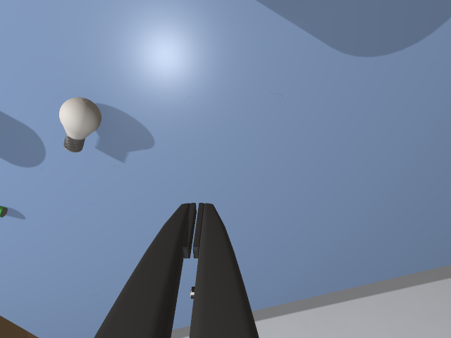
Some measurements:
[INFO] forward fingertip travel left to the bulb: 10 cm.
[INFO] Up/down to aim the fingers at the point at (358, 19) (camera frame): Up.
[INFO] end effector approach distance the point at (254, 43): 13 cm.
